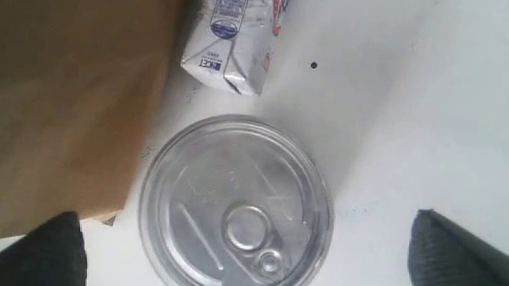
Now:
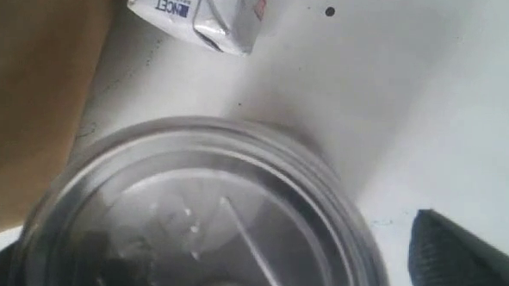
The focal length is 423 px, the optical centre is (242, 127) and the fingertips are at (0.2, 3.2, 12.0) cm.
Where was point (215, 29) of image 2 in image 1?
[238, 77]
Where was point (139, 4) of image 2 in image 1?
[188, 63]
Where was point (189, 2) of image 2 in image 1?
[221, 61]
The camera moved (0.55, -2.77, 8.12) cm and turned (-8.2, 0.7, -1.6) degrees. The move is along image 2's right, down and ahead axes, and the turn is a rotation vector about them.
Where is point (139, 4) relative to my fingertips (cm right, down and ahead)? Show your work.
In image 1: (188, 63)
Lens distortion: small
Corrected for the turn = (188, 63) rotated by (8.2, -0.7, 1.6) degrees = (184, -3)
Shift in x = 184 - 139 = 45 px
Pixels from centre = 184 - 242 = -58 px
Depth = (focal length * move right - pixels from centre * move ahead) / shift = (423 * 0.55 - (-58) * 8.12) / 45 = (232.65 - (-470.96)) / 45 = 703.61 / 45 = 15.6 cm
Right of the camera = (x - centre x) * depth / focal length = (139 - 242) * 15.6 / 423 = -3.8 cm
Down from the camera = (y - centre y) * depth / focal length = (4 - 127) * 15.6 / 423 = -4.5 cm
Offset = (right, down, depth) - fingertips = (-3.8, -4.5, 15.6) - (0.2, 3.2, 12.0) = (-4.0, -7.7, 3.6) cm
Between the fingers? no
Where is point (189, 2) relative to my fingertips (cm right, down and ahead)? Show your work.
In image 1: (221, 61)
Lens distortion: small
Corrected for the turn = (221, 61) rotated by (8.2, -0.7, 1.6) degrees = (218, -4)
Shift in x = 218 - 189 = 29 px
Pixels from centre = 218 - 242 = -24 px
Depth = (focal length * move right - pixels from centre * move ahead) / shift = (423 * 0.55 - (-24) * 8.12) / 29 = (232.65 - (-194.88)) / 29 = 427.53 / 29 = 14.7 cm
Right of the camera = (x - centre x) * depth / focal length = (189 - 242) * 14.7 / 423 = -1.8 cm
Down from the camera = (y - centre y) * depth / focal length = (2 - 127) * 14.7 / 423 = -4.3 cm
Offset = (right, down, depth) - fingertips = (-1.8, -4.3, 14.7) - (0.2, 3.2, 12.0) = (-2.0, -7.5, 2.7) cm
Between the fingers? no
